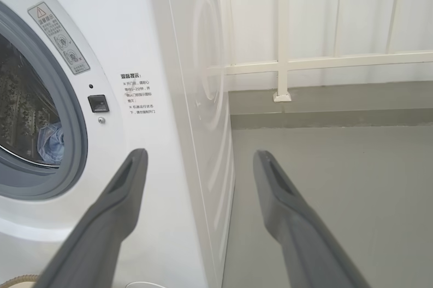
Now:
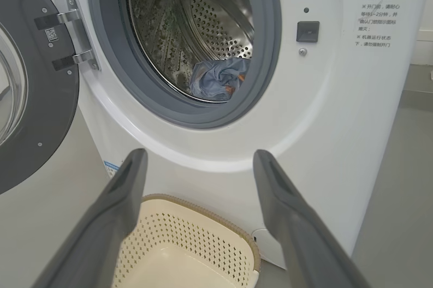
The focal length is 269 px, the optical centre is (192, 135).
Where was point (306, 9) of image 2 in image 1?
[91, 85]
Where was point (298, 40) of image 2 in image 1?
[94, 110]
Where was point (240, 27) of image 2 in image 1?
hidden
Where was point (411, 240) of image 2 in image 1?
[271, 246]
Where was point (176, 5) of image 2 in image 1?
[22, 69]
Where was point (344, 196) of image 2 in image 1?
[178, 236]
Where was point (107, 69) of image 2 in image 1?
out of view
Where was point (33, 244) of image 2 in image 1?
out of view
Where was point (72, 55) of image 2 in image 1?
out of view
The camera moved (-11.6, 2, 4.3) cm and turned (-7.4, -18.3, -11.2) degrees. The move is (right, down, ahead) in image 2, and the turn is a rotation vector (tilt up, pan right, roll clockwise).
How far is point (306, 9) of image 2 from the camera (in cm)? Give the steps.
Same point in image 1: (91, 85)
Lens distortion: small
Without the rotation = (91, 85) rotated by (7.4, 18.3, 11.2) degrees = (193, 42)
Disparity in x = 193 − 306 = -113 px
Pixels from centre = 193 − 192 = 1 px
Depth = (focal length × move right − pixels from centre × move ahead) ÷ disparity = (269 × (-11.6) − 1 × 4.3) ÷ (-113) = (-3120.4 − 4.3) ÷ (-113) = -3124.7 ÷ (-113) = 27.7 cm
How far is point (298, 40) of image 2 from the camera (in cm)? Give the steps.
Same point in image 1: (94, 110)
Lens distortion: small
Without the rotation = (94, 110) rotated by (7.4, 18.3, 11.2) degrees = (192, 67)
Disparity in x = 192 − 298 = -106 px
Pixels from centre = 192 − 192 = 0 px
Depth = (focal length × move right − pixels from centre × move ahead) ÷ disparity = (269 × (-11.6) − 0 × 4.3) ÷ (-106) = (-3120.4 − 0) ÷ (-106) = -3120.4 ÷ (-106) = 29.4 cm
